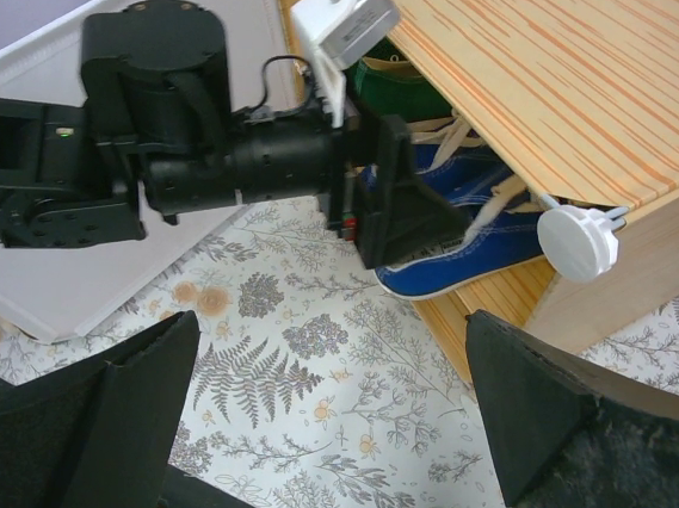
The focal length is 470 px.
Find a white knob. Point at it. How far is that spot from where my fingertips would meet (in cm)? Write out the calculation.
Where the fingertips would meet: pixel (330, 322), depth ≈ 14.9 cm
White knob: pixel (579, 241), depth ≈ 19.8 cm
Forward = object depth - fingertip depth = 19.8 - 14.9 = 4.9 cm
Right of the fingertips ≈ 10.6 cm
Down from the fingertips ≈ -2.8 cm
Total distance = √(forward² + right² + down²) = √(4.9² + 10.6² + (-2.8)²) = 12.0 cm
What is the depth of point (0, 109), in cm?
25.0
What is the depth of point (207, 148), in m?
0.261
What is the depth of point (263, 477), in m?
0.467
